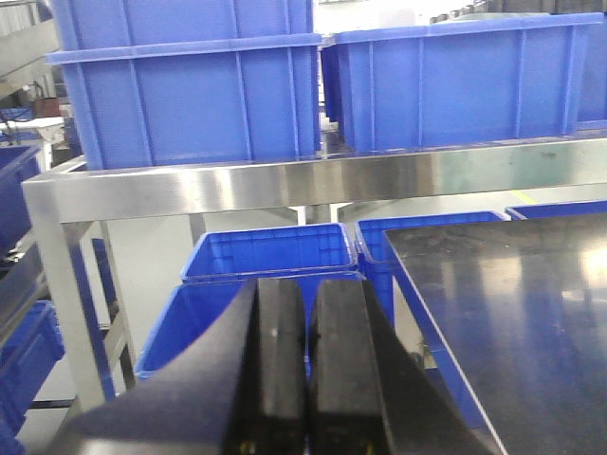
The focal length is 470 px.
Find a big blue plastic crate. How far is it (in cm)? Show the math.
Location: (229, 100)
Opposite edges: (74, 110), (318, 95)
Size in pixels = √((318 − 74)² + (110 − 95)²) = 244 px
Actual size ≈ 32.5 cm
Distance = focal length × actual size ÷ size in pixels = 470 × 32.5 ÷ 244 = 62.6 cm
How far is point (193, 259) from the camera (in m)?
1.216
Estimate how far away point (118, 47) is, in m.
0.586
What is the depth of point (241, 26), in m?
0.588
